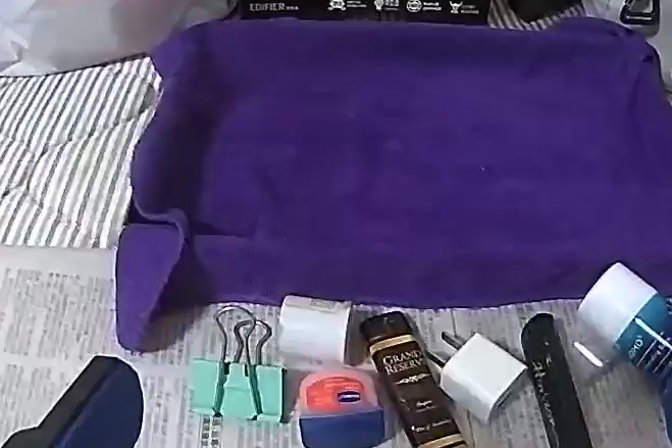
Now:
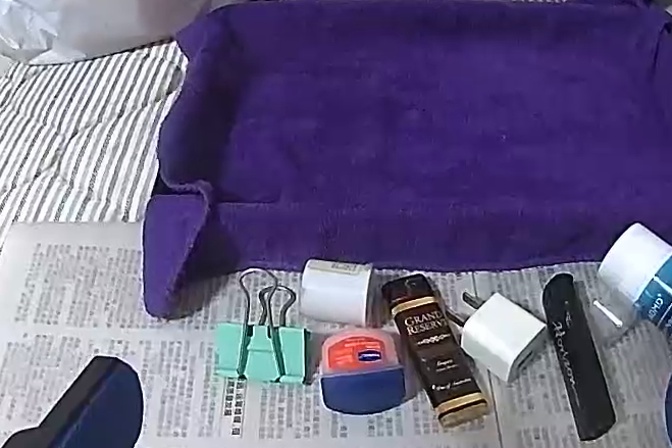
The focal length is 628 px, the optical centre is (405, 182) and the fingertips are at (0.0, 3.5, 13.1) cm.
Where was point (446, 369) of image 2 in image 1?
[425, 410]
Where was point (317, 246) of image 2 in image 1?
[295, 281]
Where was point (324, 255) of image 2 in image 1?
[302, 291]
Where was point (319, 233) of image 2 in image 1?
[297, 267]
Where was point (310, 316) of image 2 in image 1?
[287, 353]
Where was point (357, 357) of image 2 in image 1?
[336, 398]
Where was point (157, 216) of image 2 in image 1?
[131, 247]
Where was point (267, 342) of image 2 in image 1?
[244, 380]
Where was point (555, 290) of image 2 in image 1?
[534, 329]
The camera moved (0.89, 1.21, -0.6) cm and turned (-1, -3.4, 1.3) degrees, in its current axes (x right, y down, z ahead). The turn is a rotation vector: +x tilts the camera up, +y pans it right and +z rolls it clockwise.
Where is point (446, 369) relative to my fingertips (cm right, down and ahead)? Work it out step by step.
In image 1: (425, 410)
Lens distortion: too large to triangulate
Depth by eye ≈ 27.0 cm
Right of the camera ≈ 1.8 cm
Down from the camera ≈ 8.3 cm
From the fingertips = (right, down, depth) - fingertips = (1.8, 8.3, 27.0) - (0.0, 3.5, 13.1) = (1.8, 4.8, 13.9) cm
Would closing now pinch that exact spot? no
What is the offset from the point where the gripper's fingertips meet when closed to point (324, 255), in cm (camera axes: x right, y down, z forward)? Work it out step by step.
In image 1: (302, 291)
Lens distortion: small
Without the rotation = (302, 291) rotated by (1, 3.4, -1.3) degrees = (343, 281)
Shift in y = 281 - 255 = 26 px
Pixels from centre = 281 - 182 = 99 px
Depth = (focal length · move down - pixels from centre · move ahead) / shift = (628 · 1.21 - 99 · (-0.6)) / 26 = (759.88 - (-59.4)) / 26 = 819.28 / 26 = 31.5 cm
Right of the camera = (x - centre x) · depth / focal length = (324 - 405) · 31.5 / 628 = -4.1 cm
Down from the camera = (y - centre y) · depth / focal length = (255 - 182) · 31.5 / 628 = 3.7 cm
From the fingertips = (right, down, depth) - fingertips = (-4.1, 3.7, 31.5) - (0.0, 3.5, 13.1) = (-4.1, 0.2, 18.4) cm
Would closing now pinch that exact spot? no
